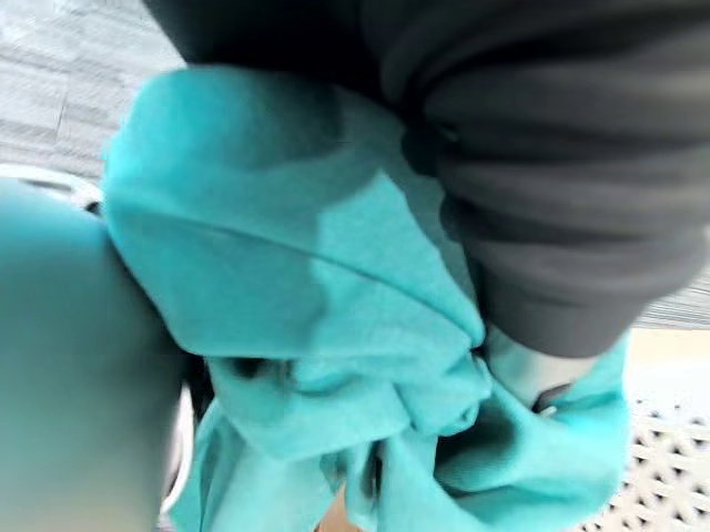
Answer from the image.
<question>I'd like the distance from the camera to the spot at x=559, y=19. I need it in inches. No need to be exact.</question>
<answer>Roughly 2 in.</answer>
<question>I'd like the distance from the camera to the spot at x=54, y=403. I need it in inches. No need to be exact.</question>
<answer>Roughly 3 in.</answer>
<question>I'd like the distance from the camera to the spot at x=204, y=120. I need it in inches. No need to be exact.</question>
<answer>Roughly 3 in.</answer>
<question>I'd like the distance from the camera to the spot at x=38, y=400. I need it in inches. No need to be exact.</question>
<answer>Roughly 3 in.</answer>
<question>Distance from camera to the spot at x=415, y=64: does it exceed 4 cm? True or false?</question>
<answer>True.</answer>
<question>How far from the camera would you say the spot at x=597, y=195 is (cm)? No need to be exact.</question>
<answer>Roughly 6 cm.</answer>
